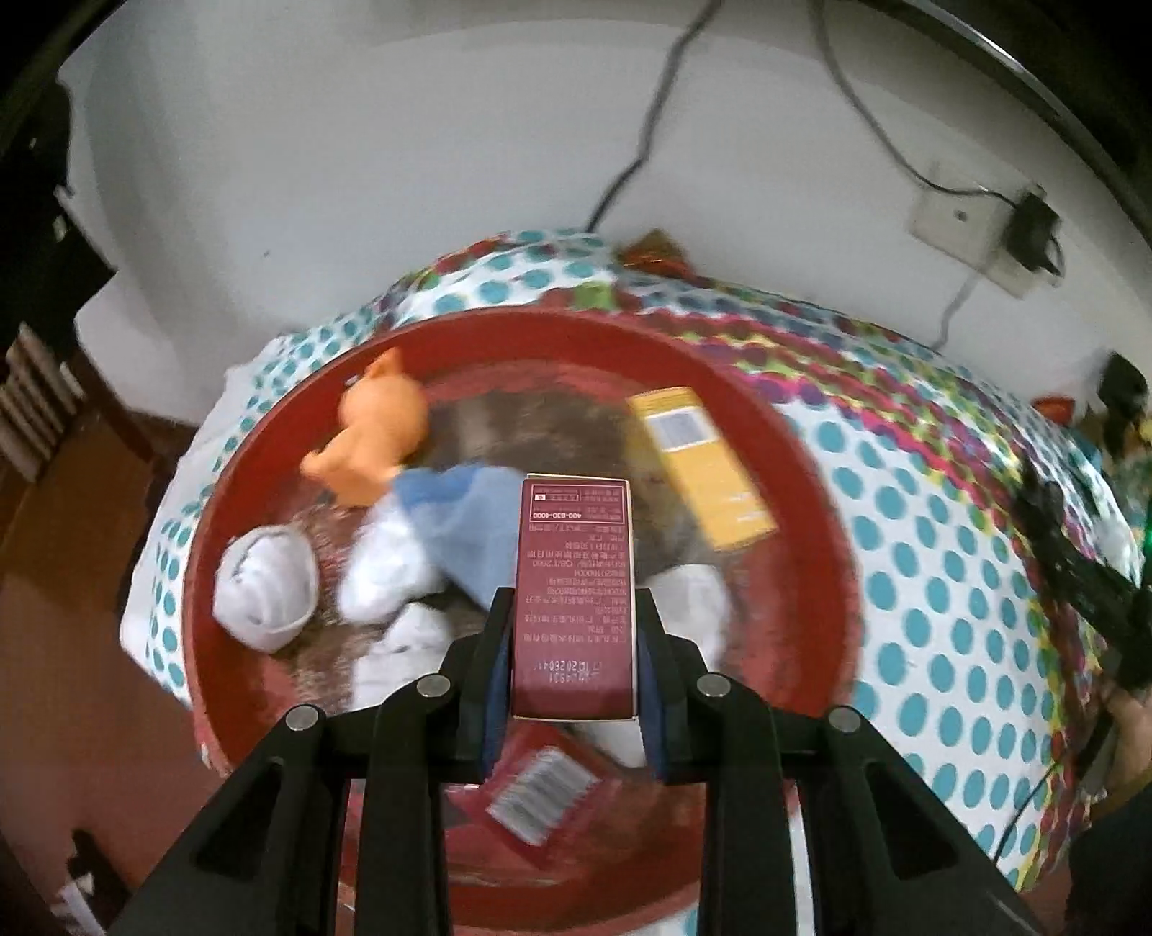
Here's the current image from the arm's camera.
Do you know how wide the red carton at x=574, y=635 is?
Approx. 2.7 centimetres
Of the round red tray and the red carton at x=574, y=635, which has the smaller depth?
The red carton
